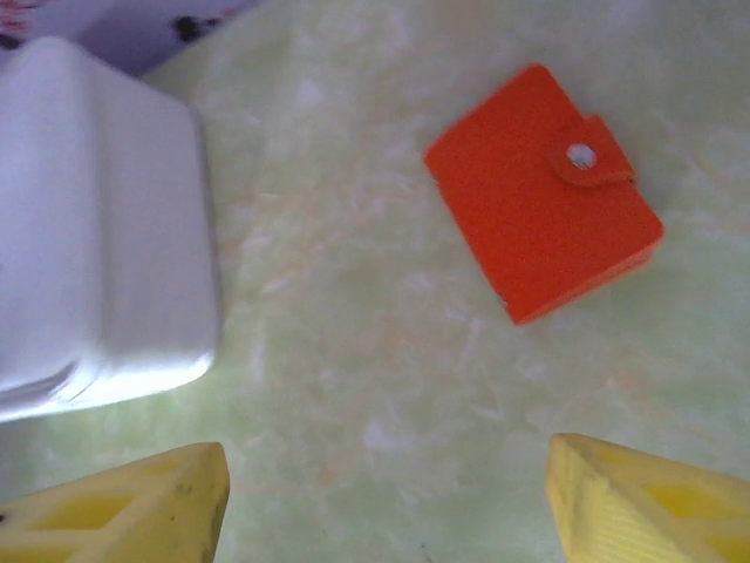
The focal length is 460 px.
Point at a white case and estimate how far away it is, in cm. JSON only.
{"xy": [110, 304], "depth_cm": 25.5}
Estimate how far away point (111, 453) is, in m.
0.371
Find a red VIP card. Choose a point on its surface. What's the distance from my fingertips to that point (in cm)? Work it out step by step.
Where the fingertips would meet: at (386, 461), depth ≈ 9.3 cm
Red VIP card: at (534, 176), depth ≈ 21.1 cm
Ahead = object depth - fingertip depth = 21.1 - 9.3 = 11.8 cm
Right of the fingertips ≈ 7.1 cm
Down from the fingertips ≈ -8.5 cm
Straight-line distance = √(ahead² + right² + down²) = √(11.8² + 7.1² + (-8.5)²) = 16.2 cm
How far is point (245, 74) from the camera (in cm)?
33.1
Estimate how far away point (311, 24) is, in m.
0.306
